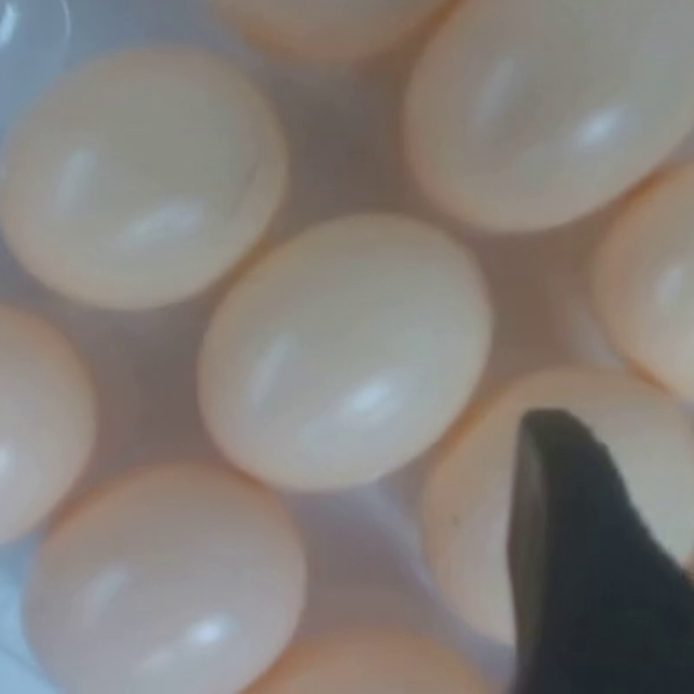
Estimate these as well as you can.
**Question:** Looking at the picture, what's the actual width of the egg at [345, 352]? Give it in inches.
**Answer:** 2.1

